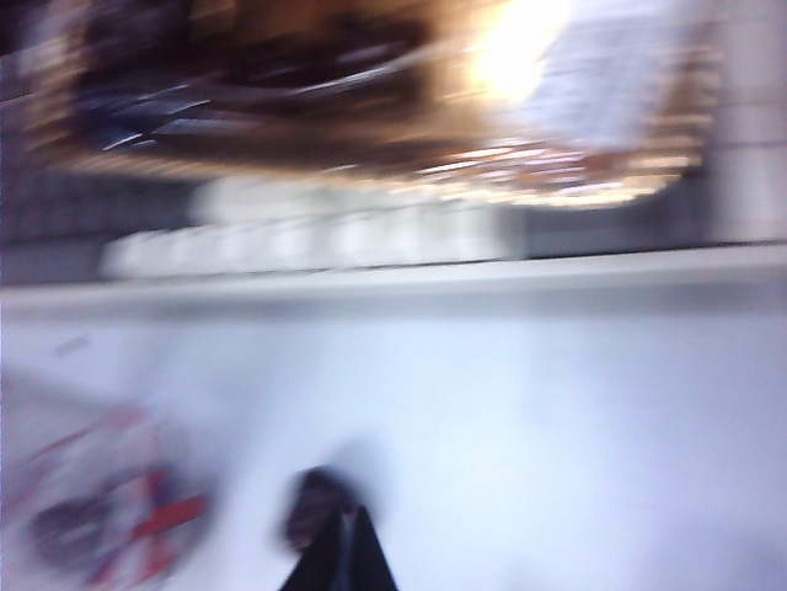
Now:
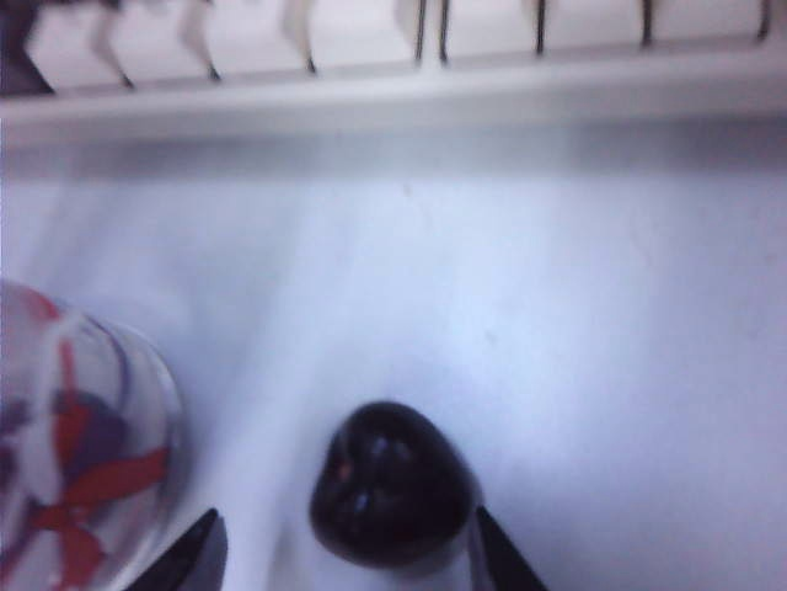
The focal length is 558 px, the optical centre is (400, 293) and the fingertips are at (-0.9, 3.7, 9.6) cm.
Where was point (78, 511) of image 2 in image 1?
[159, 528]
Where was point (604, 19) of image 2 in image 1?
[439, 251]
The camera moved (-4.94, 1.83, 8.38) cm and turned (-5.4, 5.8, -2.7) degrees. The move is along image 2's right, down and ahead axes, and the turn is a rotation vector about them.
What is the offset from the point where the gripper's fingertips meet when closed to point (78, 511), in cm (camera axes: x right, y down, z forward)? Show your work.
Same point in image 1: (159, 528)
Lens distortion: small
Corrected for the turn = (159, 528) rotated by (5.4, -5.8, 2.7) degrees = (88, 465)
Shift in y = 465 − 511 = -46 px
Pixels from centre = 465 − 293 = 172 px
Depth = (focal length × move down − pixels from centre × move ahead) / shift = (558 × 1.83 − 172 × 8.38) / (-46) = (1021.14 − 1441.36) / (-46) = -420.22 / (-46) = 9.1 cm
Right of the camera = (x − centre x) × depth / focal length = (78 − 400) × 9.1 / 558 = -5.3 cm
Down from the camera = (y − centre y) × depth / focal length = (511 − 293) × 9.1 / 558 = 3.6 cm
From the fingertips = (right, down, depth) − fingertips = (-5.3, 3.6, 9.1) − (-0.9, 3.7, 9.6) = (-4.4, -0.1, -0.5) cm
Is that point where the fingertips would close? maybe
